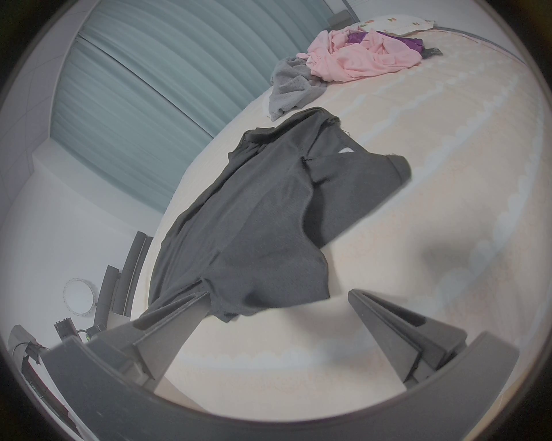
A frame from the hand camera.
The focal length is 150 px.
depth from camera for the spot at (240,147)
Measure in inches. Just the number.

13.0

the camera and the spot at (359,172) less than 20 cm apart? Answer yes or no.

Yes

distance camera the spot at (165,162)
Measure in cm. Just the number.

149.6

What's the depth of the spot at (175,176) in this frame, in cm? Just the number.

168.3

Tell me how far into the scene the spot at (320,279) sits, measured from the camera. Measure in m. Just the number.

0.101

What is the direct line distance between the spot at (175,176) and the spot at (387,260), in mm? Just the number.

2203

